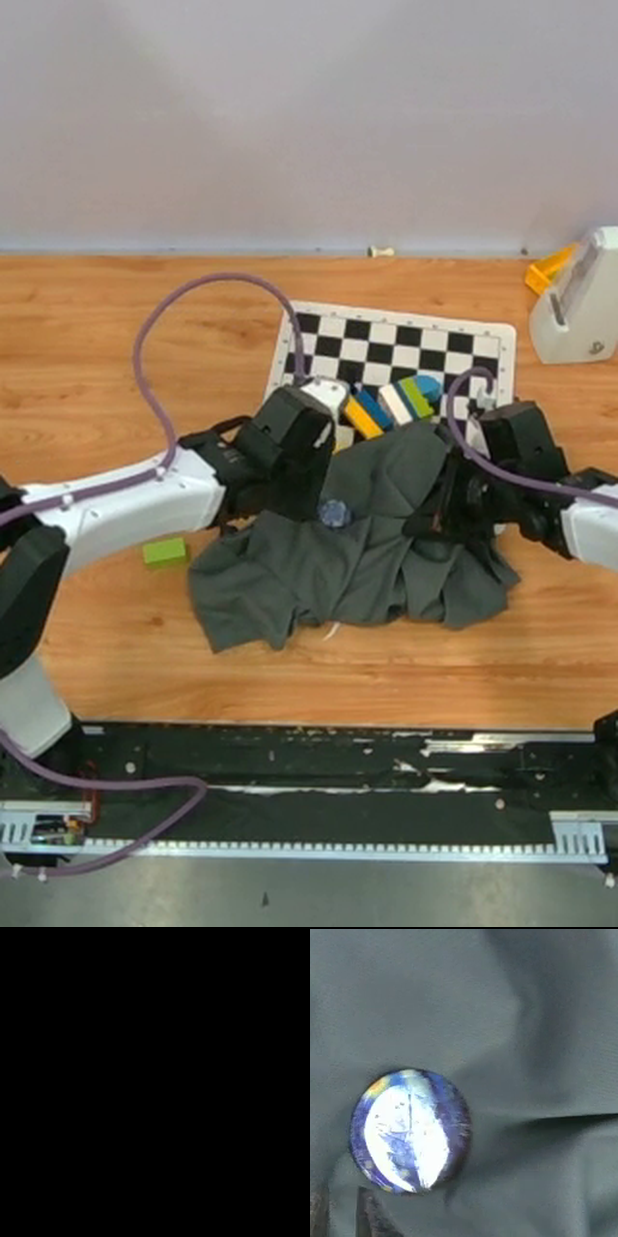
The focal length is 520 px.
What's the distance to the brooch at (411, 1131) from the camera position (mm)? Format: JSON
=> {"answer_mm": 170}
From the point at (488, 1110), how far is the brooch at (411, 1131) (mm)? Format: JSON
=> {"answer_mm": 26}
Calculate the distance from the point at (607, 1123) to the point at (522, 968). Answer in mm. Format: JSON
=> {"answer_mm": 53}
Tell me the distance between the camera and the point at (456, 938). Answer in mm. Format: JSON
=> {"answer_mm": 162}
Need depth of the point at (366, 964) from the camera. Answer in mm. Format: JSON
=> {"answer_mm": 160}
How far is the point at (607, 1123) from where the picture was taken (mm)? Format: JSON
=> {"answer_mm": 169}
